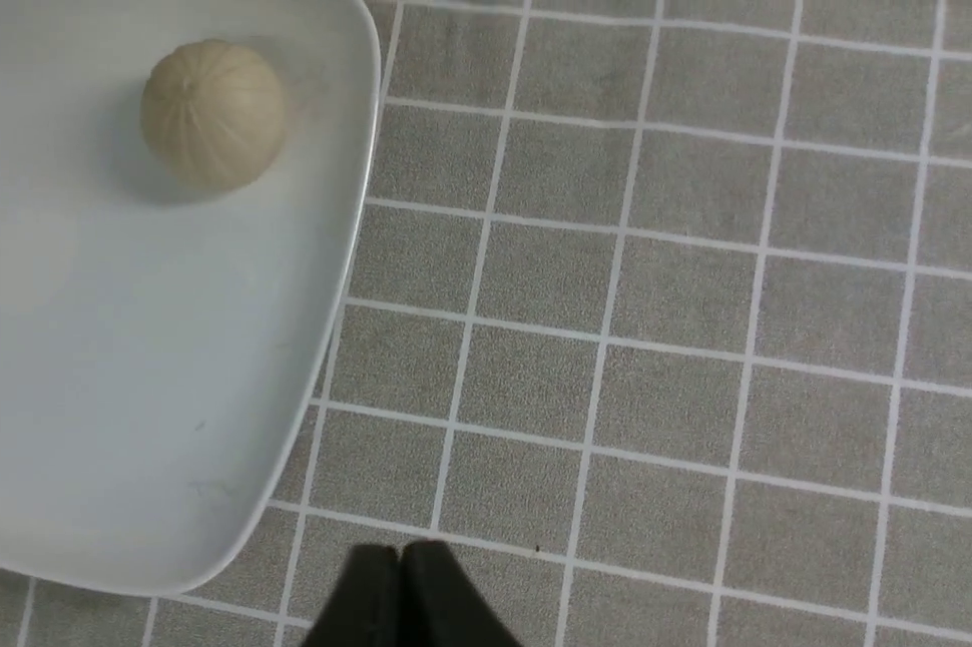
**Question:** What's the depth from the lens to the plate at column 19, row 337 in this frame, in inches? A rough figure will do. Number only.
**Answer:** 14

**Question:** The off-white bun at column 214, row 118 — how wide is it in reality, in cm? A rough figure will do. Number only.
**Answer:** 5

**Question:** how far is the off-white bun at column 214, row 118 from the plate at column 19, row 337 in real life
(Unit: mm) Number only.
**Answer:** 120

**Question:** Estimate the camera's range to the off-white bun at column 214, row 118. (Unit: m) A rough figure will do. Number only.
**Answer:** 0.32

